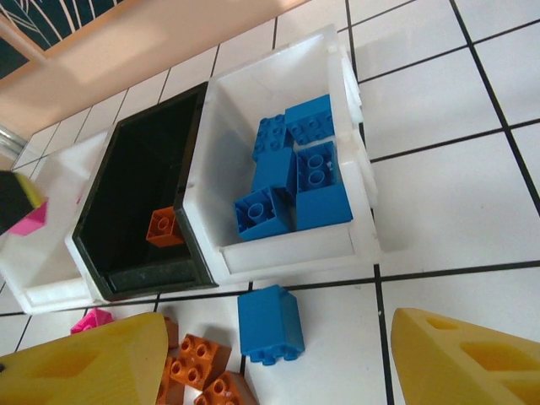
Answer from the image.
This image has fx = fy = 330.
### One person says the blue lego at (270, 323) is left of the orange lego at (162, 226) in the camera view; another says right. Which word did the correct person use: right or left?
right

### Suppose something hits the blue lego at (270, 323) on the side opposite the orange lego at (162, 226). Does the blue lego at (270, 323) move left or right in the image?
left

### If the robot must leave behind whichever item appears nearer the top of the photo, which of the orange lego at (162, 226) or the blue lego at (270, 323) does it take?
the blue lego

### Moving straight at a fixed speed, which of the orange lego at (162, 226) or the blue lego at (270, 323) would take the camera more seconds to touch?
the orange lego

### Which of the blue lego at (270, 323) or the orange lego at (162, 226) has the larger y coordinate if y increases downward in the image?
the blue lego

